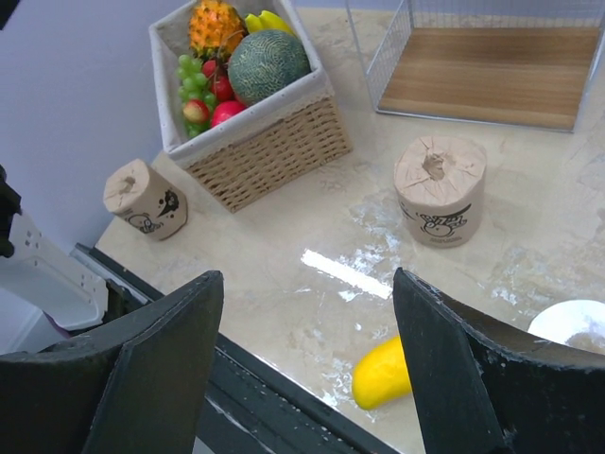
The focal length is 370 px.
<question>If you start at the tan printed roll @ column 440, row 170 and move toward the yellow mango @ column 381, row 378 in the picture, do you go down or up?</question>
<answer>down</answer>
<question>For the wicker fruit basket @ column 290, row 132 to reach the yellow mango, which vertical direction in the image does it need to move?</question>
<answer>down</answer>
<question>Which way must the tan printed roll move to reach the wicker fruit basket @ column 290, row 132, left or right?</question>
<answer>left</answer>
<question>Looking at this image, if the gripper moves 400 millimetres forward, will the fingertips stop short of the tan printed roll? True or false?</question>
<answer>False</answer>
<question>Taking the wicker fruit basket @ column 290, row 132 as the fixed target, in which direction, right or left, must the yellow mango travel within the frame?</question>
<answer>left</answer>
